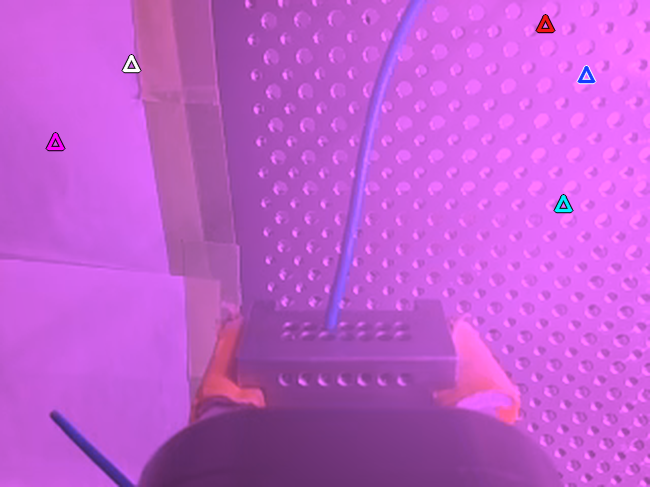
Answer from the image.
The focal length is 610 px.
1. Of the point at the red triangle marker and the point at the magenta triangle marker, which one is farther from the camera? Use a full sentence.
Of the two, the point at the magenta triangle marker and the point at the red triangle marker, the farther is the point at the magenta triangle marker.
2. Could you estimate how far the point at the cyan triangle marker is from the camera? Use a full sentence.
The camera is separated from the point at the cyan triangle marker by 371 millimetres.
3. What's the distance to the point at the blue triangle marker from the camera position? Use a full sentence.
From the lens, the point at the blue triangle marker is about 346 millimetres away.
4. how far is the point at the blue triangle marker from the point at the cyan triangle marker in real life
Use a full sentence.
A straight line from the point at the cyan triangle marker to the point at the blue triangle marker would be 76 millimetres long.
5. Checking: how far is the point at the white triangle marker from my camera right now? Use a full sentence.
The point at the white triangle marker lies at roughly 388 millimetres from the camera.
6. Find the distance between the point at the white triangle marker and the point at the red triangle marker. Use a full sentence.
The distance from the point at the white triangle marker to the point at the red triangle marker is 247 millimetres.
